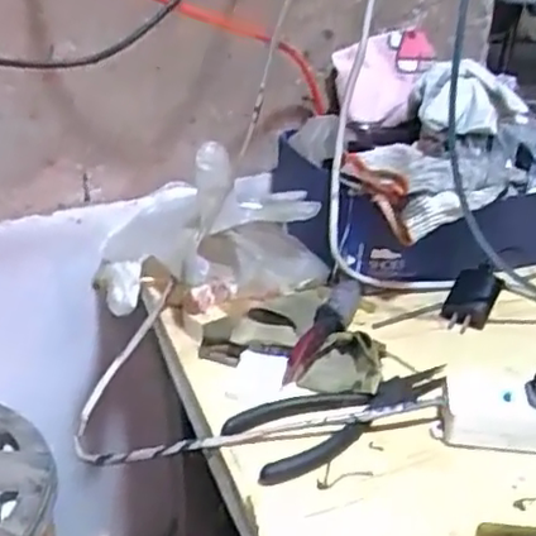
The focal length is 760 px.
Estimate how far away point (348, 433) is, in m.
0.571
